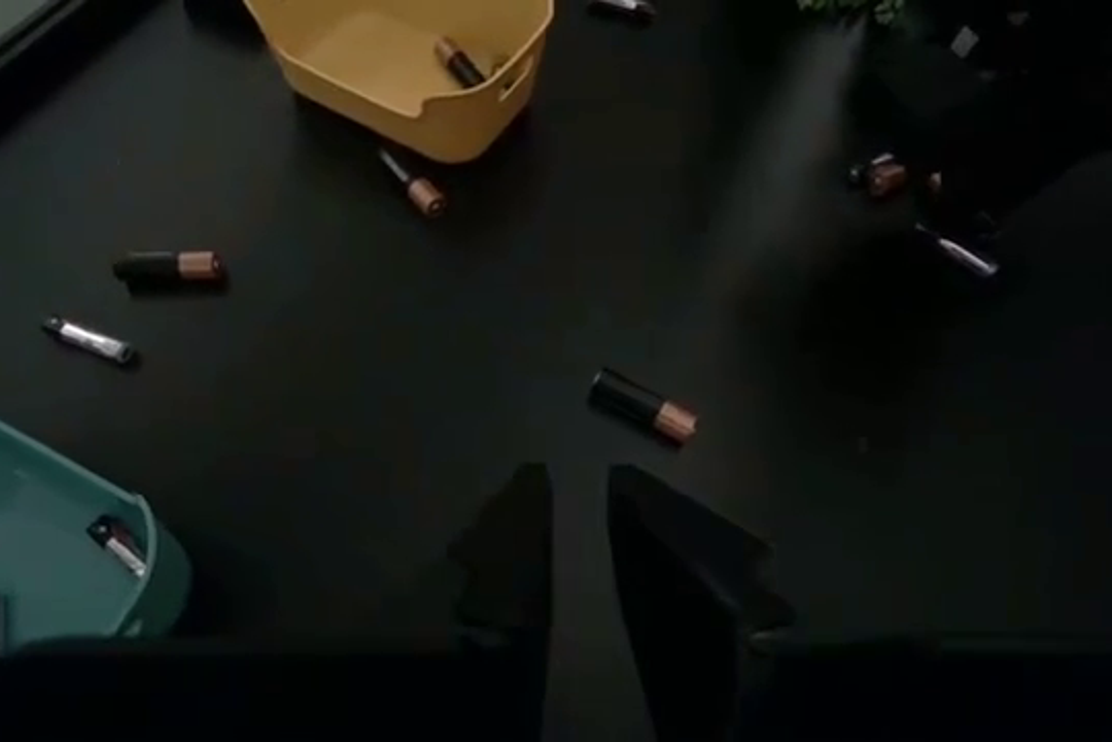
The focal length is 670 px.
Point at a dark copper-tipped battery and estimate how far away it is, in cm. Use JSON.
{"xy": [620, 394], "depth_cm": 30.9}
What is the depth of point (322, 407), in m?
0.310
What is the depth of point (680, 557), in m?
0.072
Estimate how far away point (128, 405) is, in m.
0.308
